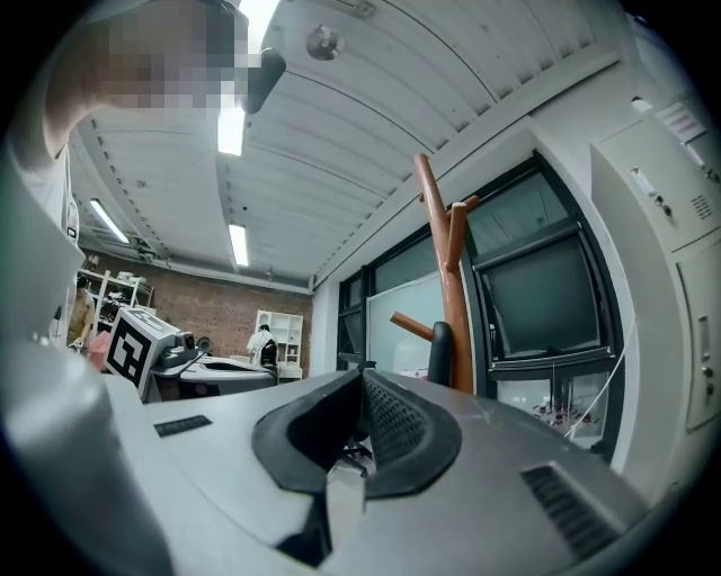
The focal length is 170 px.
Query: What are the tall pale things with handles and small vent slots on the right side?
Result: They are lockers or metal cabinets.
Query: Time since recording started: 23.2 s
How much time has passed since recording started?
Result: 23.2 s
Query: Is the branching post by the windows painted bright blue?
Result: No, it's brown.
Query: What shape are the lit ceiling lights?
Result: Long, thin rectangles
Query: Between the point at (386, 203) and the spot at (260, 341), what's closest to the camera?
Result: the point at (386, 203)
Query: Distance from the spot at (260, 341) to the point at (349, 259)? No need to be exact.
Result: approx. 2.2 meters
